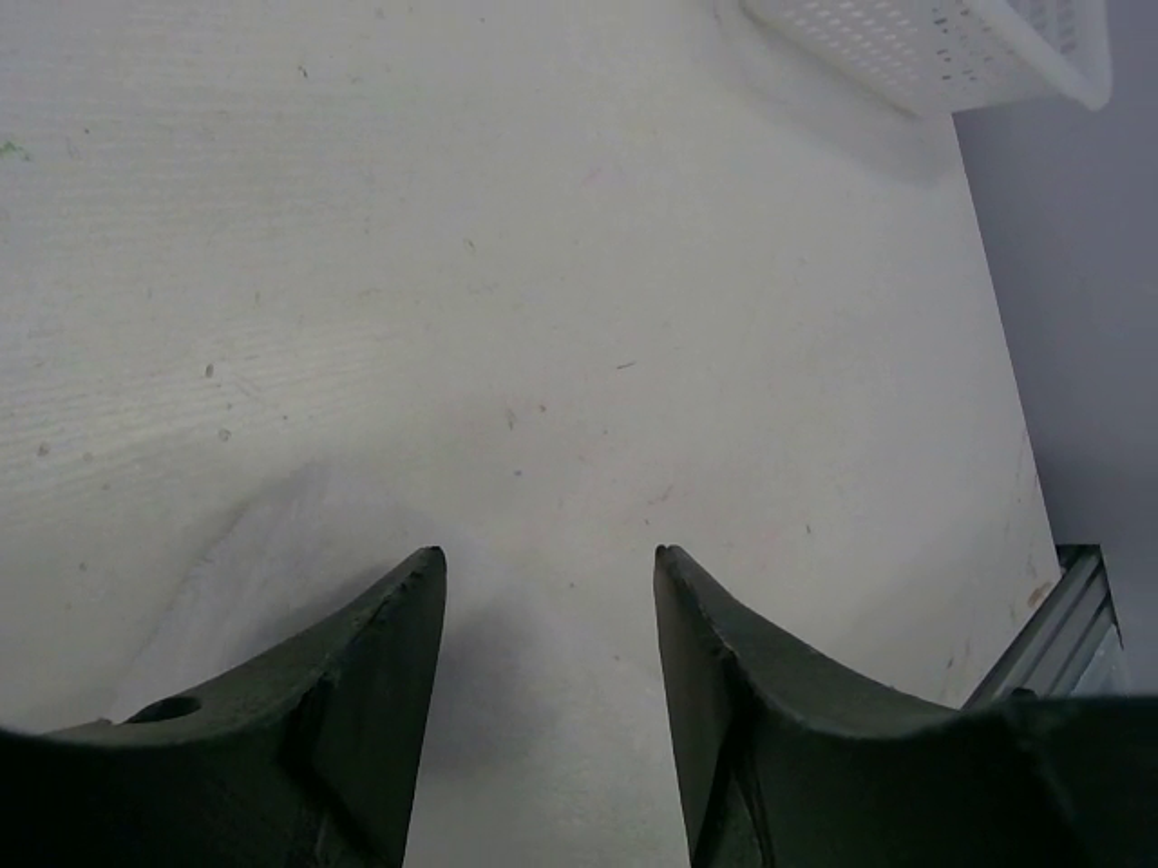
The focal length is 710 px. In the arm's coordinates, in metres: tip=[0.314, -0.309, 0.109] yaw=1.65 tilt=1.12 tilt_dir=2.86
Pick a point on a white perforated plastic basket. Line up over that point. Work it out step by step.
White perforated plastic basket: pixel (934, 55)
Going straight down, the gripper lands at: (381, 553)
Error right in the image ≈ 0.275 m
Error up in the image ≈ 0.270 m
Image right, in the arm's axes = (cos(yaw), sin(yaw)) = (cos(1.65), sin(1.65)) = (-0.079, 0.997)
Image up, in the arm's axes = (-sin(yaw), cos(yaw)) = (-0.997, -0.079)
Move = error right * image right + error up * image up = 0.275 * (-0.079, 0.997) + 0.270 * (-0.997, -0.079) = (-0.291, 0.253) m
New position = tip + move = (0.314, -0.309) + (-0.291, 0.253) = (0.023, -0.056) m
Length of the move = sqrt((-0.291)^2 + 0.253^2) = 0.386 m
Lined up to begin with (within 0.02 m)? 0.386 >= 0.02, so no
